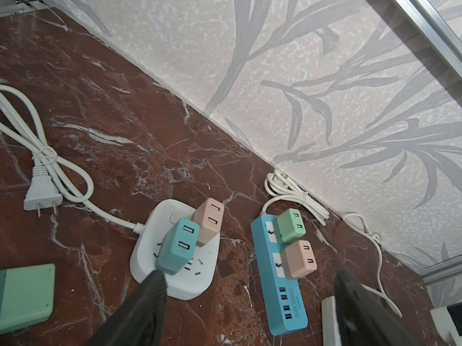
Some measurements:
In the frame, are the gripper jaws left or right of the teal plug located at (291, 230)?
Left
In this image, would the beige plug located at (207, 216) be right or left of the teal plug located at (291, 230)?
Left
Based on the image, should the gripper go left or right to approach the white socket block located at (190, 280)?
Left
Against the beige plug located at (207, 216), is the white socket block located at (190, 280) down or up in the picture?
Down
Is a 200 mm forward movement of the gripper going to overshoot the white socket block located at (190, 280) with the fingertips? Answer yes or no.
Yes
Would a 400 mm forward shift leave the gripper's fingertips short of the teal plug located at (291, 230)? Answer yes or no.
No
